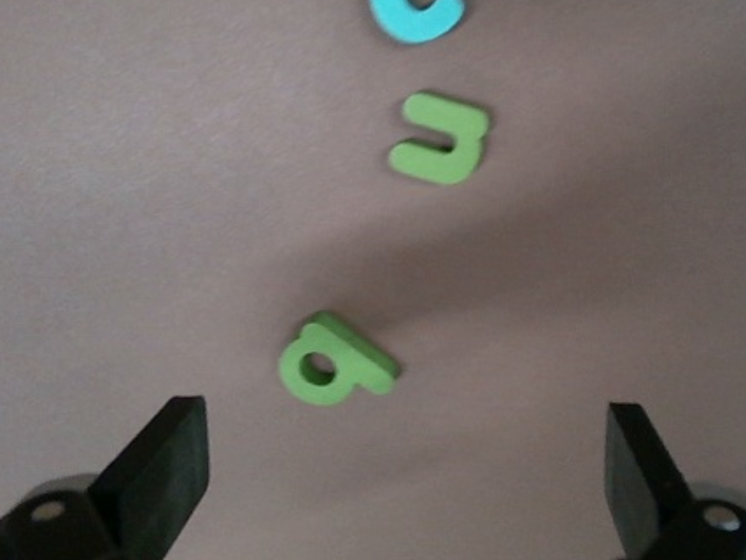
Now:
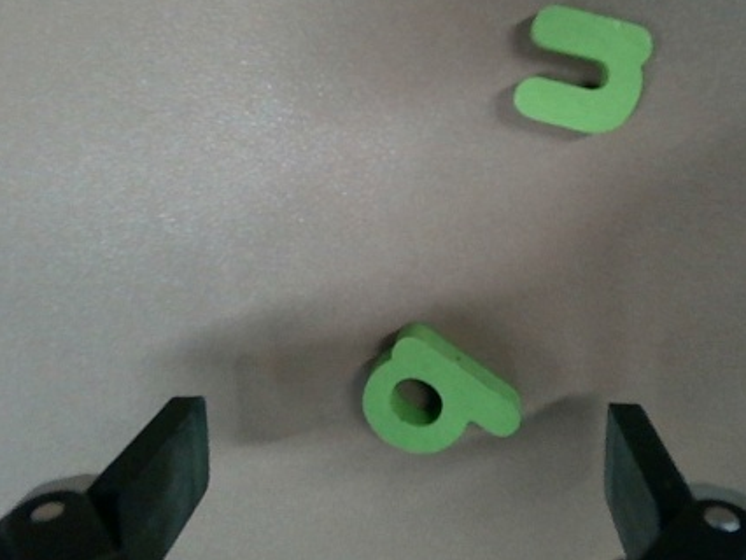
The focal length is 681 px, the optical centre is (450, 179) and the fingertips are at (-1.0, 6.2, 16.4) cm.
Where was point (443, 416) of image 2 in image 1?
[337, 379]
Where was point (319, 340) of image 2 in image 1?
[248, 320]
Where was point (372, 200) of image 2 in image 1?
[289, 222]
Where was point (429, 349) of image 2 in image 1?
[329, 332]
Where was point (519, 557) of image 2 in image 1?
[390, 478]
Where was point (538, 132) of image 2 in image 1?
[407, 180]
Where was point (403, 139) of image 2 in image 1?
[312, 179]
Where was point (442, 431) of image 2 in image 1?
[335, 390]
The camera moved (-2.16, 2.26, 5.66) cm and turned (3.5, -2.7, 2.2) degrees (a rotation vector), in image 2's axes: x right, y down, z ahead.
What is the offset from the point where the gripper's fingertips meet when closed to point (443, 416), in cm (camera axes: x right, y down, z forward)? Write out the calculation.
Match in image 1: (337, 379)
Lens distortion: small
Without the rotation = (337, 379) rotated by (-3.5, 2.7, -2.2) degrees = (376, 427)
Parallax in x = 376 - 443 = -67 px
Pixels from centre = 376 - 450 = -74 px
Depth = (focal length * move right - pixels from centre * move ahead) / parallax = (681 * (-2.16) - (-74) * 5.66) / (-67) = (-1470.96 - (-418.84)) / (-67) = -1052.12 / (-67) = 15.7 cm
Right of the camera = (x - centre x) * depth / focal length = (443 - 450) * 15.7 / 681 = -0.2 cm
Down from the camera = (y - centre y) * depth / focal length = (416 - 179) * 15.7 / 681 = 5.5 cm
From the fingertips = (right, down, depth) - fingertips = (-0.2, 5.5, 15.7) - (-1.0, 6.2, 16.4) = (0.8, -0.7, -0.7) cm
Between the fingers? yes
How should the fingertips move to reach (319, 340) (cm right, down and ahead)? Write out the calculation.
Match in image 1: (248, 320)
Lens distortion: small
Without the rotation = (248, 320) rotated by (-3.5, 2.7, -2.2) degrees = (286, 369)
Parallax in x = 286 - 319 = -33 px
Pixels from centre = 286 - 450 = -164 px
Depth = (focal length * move right - pixels from centre * move ahead) / parallax = (681 * (-2.16) - (-164) * 5.66) / (-33) = (-1470.96 - (-928.24)) / (-33) = -542.72 / (-33) = 16.4 cm
Right of the camera = (x - centre x) * depth / focal length = (319 - 450) * 16.4 / 681 = -3.2 cm
Down from the camera = (y - centre y) * depth / focal length = (340 - 179) * 16.4 / 681 = 3.9 cm
From the fingertips = (right, down, depth) - fingertips = (-3.2, 3.9, 16.4) - (-1.0, 6.2, 16.4) = (-2.2, -2.3, 0.0) cm
Between the fingers? no
